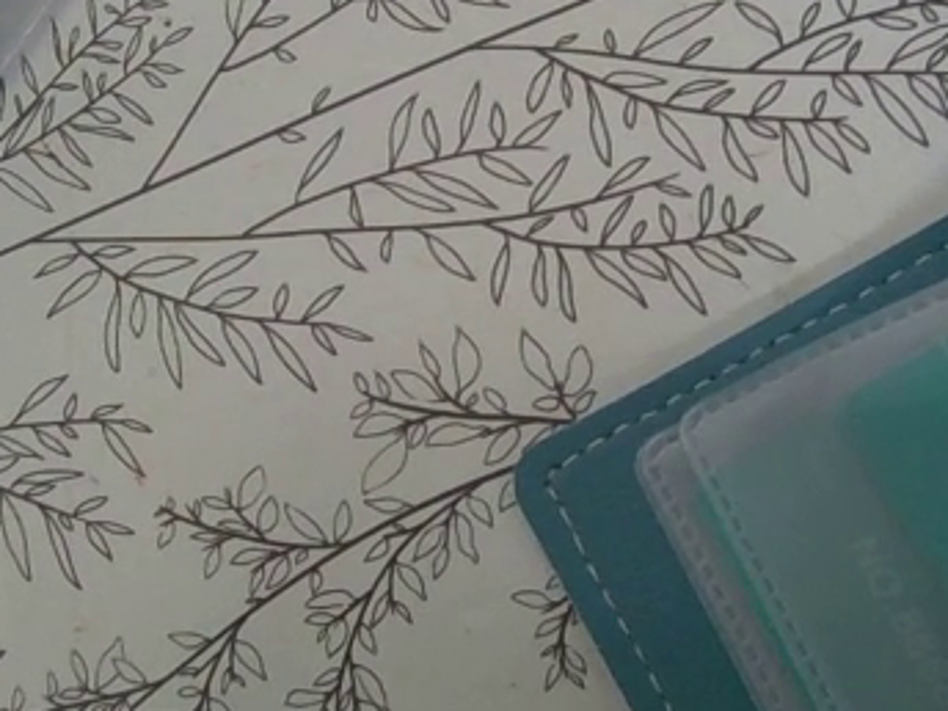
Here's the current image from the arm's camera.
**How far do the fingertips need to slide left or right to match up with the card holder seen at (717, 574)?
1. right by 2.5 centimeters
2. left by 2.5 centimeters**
1

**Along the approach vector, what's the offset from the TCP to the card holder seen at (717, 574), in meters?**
0.011 meters

